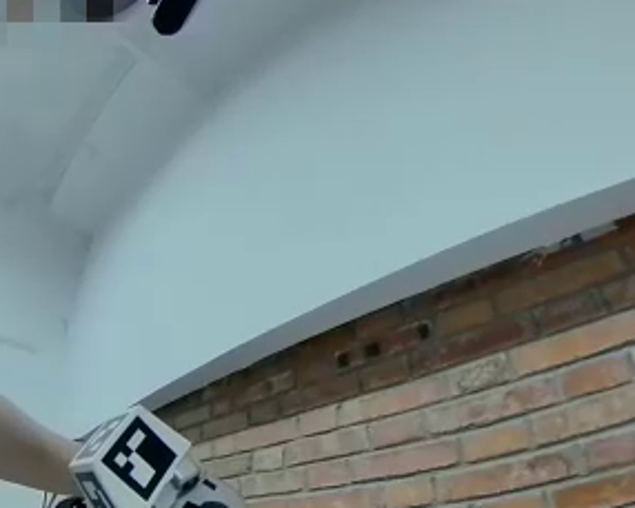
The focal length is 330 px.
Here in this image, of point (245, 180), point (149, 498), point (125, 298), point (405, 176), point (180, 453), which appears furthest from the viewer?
point (125, 298)

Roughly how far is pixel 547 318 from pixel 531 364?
0.085 metres

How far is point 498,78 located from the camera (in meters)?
0.608

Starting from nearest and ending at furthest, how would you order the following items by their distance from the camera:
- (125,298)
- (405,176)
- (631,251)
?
(631,251)
(405,176)
(125,298)

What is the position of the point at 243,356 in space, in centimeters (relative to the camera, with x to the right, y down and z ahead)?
(-18.3, 23.2, 79.4)

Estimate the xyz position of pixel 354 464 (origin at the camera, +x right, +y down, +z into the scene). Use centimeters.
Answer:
(5.1, 40.4, 57.0)

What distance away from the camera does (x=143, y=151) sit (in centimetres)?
219.7

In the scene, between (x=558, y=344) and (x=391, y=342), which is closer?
(x=558, y=344)

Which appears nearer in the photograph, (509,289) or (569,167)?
(569,167)

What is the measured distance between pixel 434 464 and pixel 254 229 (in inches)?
27.44

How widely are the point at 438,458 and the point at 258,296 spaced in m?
0.505

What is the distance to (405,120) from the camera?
718 millimetres

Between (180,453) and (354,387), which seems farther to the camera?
(354,387)

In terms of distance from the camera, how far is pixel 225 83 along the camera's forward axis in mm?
1897

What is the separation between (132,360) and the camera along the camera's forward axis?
1.183 metres

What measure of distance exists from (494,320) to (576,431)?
0.236 meters

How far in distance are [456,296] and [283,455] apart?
53.5 cm

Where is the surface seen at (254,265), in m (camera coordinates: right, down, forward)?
(-0.149, 0.024, 0.834)

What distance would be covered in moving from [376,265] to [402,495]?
414 millimetres

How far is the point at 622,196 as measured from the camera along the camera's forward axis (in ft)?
1.209

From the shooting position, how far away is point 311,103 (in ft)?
3.463

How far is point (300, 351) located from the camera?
80.2cm

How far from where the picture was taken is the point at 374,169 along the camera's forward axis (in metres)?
0.701
